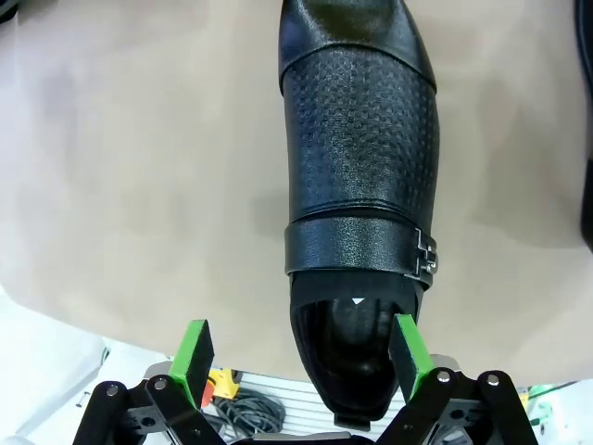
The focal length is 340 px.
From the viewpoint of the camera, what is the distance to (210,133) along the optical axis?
221 millimetres

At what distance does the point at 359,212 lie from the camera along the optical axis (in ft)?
0.468

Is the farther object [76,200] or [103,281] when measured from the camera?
[103,281]

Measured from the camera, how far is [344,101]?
0.145 metres

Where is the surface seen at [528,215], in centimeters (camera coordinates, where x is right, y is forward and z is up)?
(16.3, 19.7, 1.0)

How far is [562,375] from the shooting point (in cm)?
25.5

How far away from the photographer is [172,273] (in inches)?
11.29

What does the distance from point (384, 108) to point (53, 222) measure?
34.5 centimetres

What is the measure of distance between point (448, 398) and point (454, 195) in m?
0.155

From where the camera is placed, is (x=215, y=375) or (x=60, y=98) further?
(x=215, y=375)

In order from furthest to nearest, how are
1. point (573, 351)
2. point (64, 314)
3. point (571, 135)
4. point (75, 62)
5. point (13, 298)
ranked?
1. point (13, 298)
2. point (64, 314)
3. point (573, 351)
4. point (75, 62)
5. point (571, 135)

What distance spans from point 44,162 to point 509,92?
397mm

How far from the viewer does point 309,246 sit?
149 mm

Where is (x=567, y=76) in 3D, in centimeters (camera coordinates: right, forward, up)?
(17.4, 14.8, 9.8)

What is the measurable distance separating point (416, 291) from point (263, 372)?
229 mm

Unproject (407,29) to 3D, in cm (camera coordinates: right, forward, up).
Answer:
(5.6, 14.3, 10.1)

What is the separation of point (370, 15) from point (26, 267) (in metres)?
0.488

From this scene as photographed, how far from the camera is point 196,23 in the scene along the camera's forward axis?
0.609 feet

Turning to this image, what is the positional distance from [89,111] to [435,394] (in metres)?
0.296

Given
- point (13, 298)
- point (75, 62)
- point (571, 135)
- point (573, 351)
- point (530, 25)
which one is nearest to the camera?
point (530, 25)

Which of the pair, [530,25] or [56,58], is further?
[56,58]

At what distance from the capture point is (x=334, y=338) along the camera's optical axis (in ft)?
0.512

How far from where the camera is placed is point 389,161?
14.5 cm
